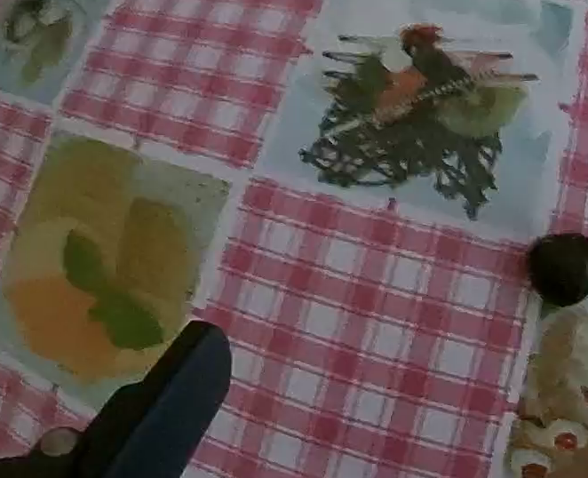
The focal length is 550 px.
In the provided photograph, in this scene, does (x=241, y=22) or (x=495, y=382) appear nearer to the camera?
(x=495, y=382)

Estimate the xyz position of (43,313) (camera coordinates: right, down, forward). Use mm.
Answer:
(-122, 38, 242)

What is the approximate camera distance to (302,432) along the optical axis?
200 mm

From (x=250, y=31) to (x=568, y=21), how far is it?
151 millimetres

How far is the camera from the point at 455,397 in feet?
0.62

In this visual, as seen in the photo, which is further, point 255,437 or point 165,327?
point 165,327

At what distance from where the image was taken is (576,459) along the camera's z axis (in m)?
0.17

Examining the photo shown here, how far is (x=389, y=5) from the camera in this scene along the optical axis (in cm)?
23.5

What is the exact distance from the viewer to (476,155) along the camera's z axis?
208 mm

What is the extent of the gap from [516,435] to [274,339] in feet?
0.32

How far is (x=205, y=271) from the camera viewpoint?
22.6 cm

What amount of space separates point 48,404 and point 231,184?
13.5 centimetres

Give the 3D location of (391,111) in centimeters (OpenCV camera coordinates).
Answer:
(4.0, -5.3, 22.2)

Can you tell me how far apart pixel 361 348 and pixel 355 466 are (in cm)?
4.5

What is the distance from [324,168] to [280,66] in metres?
0.06

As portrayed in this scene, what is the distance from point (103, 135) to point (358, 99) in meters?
0.13

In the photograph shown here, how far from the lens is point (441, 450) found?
18.5cm

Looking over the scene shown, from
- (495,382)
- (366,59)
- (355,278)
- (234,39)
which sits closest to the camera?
(495,382)

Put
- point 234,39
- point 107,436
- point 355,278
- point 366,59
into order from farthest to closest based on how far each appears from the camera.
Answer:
point 234,39, point 366,59, point 355,278, point 107,436

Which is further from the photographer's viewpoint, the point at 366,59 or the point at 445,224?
the point at 366,59

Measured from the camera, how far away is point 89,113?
0.866ft

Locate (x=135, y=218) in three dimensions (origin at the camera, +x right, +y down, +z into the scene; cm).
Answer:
(-7.2, -0.8, 24.1)

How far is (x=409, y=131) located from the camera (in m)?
0.22
